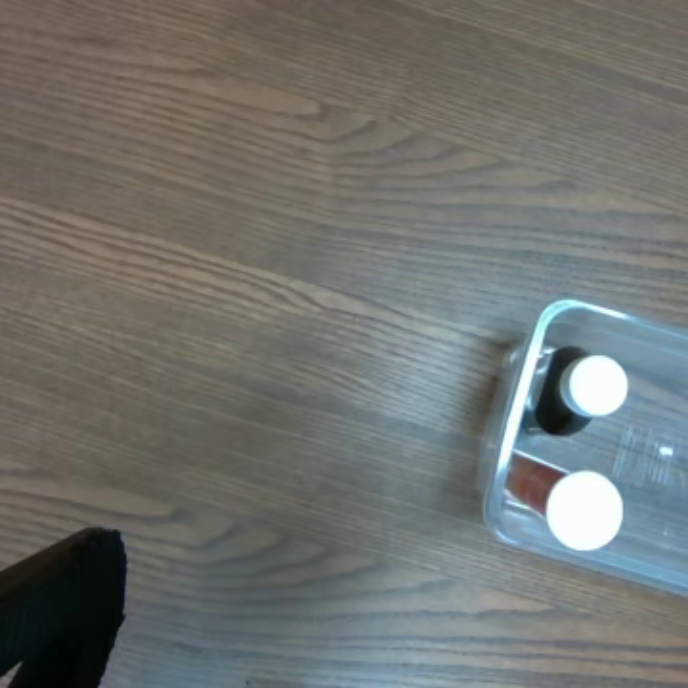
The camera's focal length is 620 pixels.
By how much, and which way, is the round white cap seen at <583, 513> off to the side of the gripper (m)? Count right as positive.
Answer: 0.073
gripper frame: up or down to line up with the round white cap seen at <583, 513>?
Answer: down
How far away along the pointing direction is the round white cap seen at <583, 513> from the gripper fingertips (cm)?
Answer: 14.3
